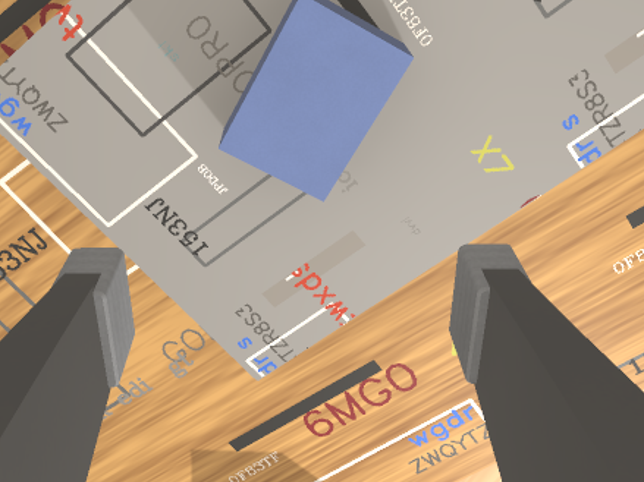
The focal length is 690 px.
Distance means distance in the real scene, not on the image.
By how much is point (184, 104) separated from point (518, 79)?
0.11 metres

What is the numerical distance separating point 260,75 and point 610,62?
11.8 centimetres

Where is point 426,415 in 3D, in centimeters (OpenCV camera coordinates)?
(4.8, 8.1, 32.8)

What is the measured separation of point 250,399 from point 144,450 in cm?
6.0

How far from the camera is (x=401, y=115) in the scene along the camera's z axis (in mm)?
236

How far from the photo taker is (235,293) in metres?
0.27

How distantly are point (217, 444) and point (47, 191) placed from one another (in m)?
0.15

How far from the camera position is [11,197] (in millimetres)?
268

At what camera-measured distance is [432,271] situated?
0.956 feet

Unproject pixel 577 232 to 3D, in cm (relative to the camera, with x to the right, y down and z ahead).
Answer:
(10.4, -0.4, 28.5)

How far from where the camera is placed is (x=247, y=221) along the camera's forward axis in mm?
253

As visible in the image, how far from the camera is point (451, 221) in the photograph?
0.26 metres

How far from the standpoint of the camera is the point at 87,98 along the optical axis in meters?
0.23

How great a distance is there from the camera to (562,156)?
24.6cm
